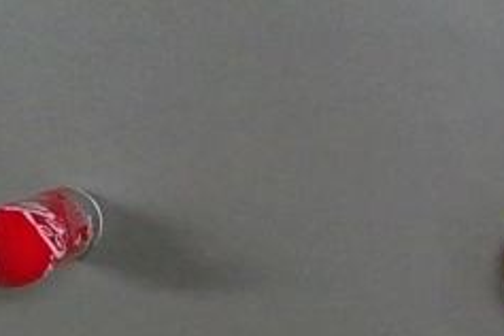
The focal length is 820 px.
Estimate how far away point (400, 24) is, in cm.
58.6
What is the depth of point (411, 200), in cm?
61.1
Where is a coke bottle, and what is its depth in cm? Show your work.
Pixel: (15, 243)
Edge pixels: (1, 207), (27, 284)
Size in pixels = √((27 - 1)² + (284 - 207)²) = 81 px
Real size ≈ 5.0 cm
Distance = focal length · real size / size in pixels = 820 · 5.0 / 81 = 50.6 cm
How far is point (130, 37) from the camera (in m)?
0.59
